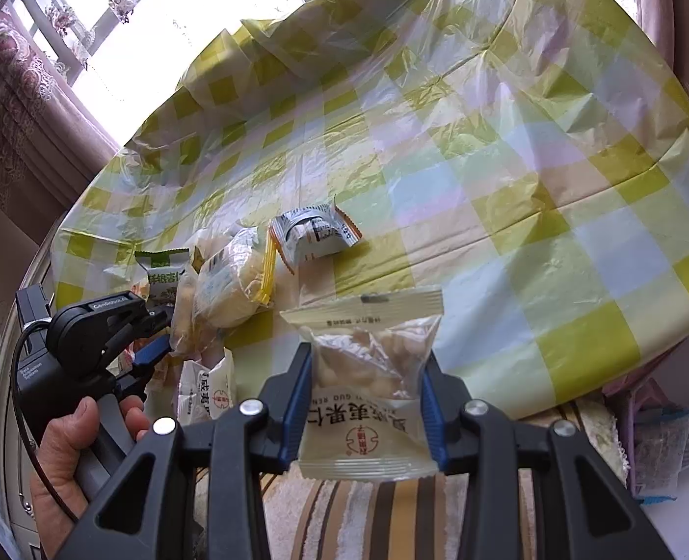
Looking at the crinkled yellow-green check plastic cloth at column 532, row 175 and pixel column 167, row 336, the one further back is pixel column 167, row 336.
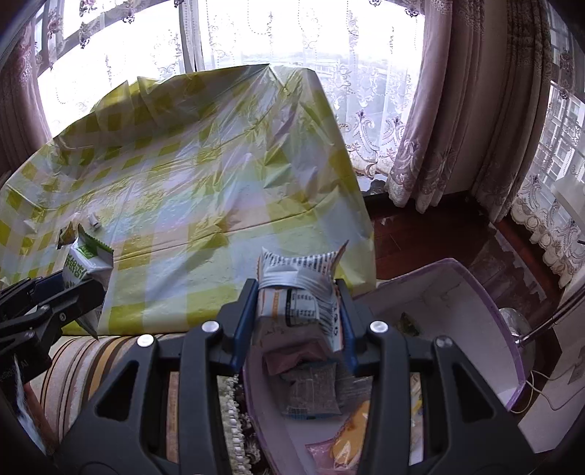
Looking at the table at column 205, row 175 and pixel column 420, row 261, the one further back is pixel column 420, row 261.
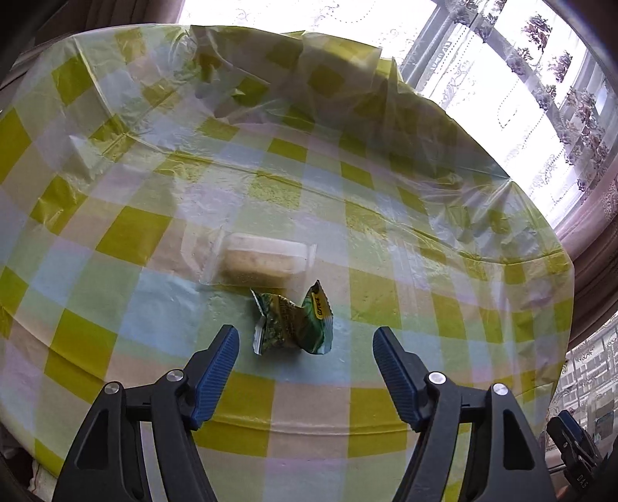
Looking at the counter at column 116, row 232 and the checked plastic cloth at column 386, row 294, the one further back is the checked plastic cloth.
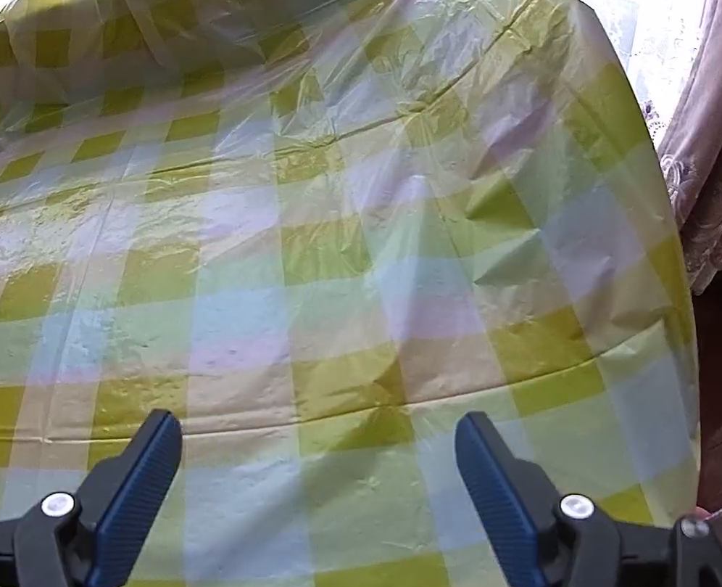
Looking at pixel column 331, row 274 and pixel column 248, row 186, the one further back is pixel column 248, row 186.
